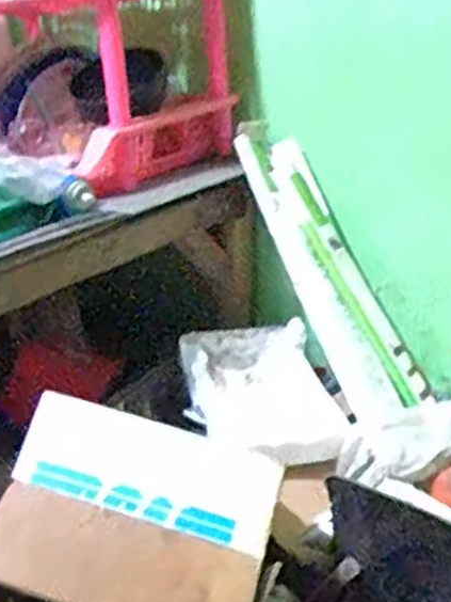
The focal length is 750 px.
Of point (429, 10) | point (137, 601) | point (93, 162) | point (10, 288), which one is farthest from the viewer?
point (429, 10)

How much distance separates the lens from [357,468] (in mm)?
975

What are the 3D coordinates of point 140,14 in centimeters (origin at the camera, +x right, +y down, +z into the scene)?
(-13.5, -45.4, 115.1)

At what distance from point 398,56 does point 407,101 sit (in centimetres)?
7.0

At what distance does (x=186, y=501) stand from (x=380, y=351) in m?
0.405

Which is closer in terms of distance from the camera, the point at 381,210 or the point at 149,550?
the point at 149,550

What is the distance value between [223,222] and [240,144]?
0.443 ft

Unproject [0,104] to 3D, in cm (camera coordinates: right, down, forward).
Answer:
(-35.0, -30.6, 112.9)

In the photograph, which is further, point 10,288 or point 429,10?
point 429,10

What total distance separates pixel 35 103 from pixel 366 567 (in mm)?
782

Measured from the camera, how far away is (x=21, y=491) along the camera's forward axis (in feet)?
2.520

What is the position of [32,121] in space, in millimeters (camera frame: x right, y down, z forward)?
(-298, -277, 1126)

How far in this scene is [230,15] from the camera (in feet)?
3.647

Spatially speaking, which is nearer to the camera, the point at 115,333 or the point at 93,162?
the point at 93,162

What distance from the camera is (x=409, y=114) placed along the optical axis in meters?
1.088

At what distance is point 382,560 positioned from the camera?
2.672 ft

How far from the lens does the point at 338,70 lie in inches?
44.70

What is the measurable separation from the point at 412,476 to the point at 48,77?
0.770m

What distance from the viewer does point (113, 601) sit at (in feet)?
2.399

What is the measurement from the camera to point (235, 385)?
113.2 cm

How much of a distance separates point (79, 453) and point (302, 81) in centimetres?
67.4

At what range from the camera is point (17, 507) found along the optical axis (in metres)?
0.763

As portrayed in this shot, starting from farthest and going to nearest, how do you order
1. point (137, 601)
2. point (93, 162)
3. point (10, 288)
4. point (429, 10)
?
point (429, 10) > point (93, 162) > point (10, 288) > point (137, 601)
